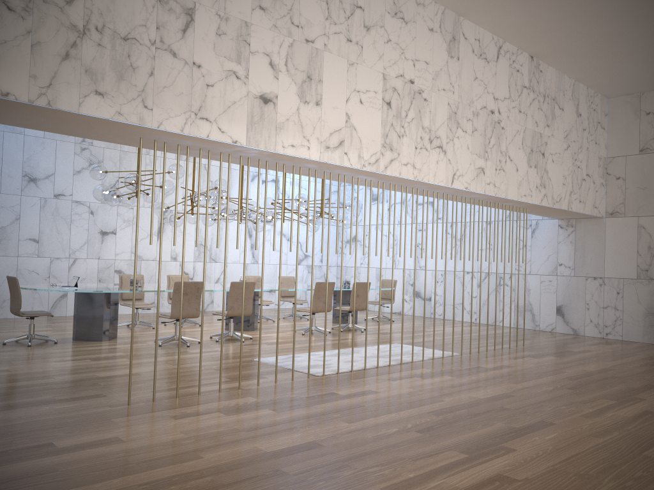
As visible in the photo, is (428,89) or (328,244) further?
(428,89)

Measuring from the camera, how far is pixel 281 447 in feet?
13.6

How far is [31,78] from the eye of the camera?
4.34 metres

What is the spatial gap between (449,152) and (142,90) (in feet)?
15.0

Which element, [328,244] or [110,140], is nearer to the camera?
[110,140]

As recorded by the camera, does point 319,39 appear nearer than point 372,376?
Yes

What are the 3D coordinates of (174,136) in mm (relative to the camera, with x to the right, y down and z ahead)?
(-1444, -1026, 5367)

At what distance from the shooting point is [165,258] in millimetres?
13705

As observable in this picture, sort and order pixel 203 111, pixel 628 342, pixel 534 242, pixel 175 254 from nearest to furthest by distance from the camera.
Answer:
1. pixel 203 111
2. pixel 628 342
3. pixel 534 242
4. pixel 175 254

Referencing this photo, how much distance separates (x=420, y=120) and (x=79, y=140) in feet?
26.9

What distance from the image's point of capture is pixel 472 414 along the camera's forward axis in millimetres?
5258

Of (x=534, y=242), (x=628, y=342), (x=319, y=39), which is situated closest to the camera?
(x=319, y=39)

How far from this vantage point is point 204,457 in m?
3.87

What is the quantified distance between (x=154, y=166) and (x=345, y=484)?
11.0 ft

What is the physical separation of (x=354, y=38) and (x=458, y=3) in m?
2.06

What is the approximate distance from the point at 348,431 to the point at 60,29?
3.94 meters

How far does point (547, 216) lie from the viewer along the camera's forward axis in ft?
39.4

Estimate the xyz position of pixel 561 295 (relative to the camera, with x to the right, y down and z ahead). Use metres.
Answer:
(5.12, 1.10, 12.38)

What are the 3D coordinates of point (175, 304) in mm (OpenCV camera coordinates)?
(-2302, 897, 8597)

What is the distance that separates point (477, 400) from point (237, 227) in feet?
10.0

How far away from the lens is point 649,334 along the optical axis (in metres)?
11.1

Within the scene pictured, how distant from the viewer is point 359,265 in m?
16.9

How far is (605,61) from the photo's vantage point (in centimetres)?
977
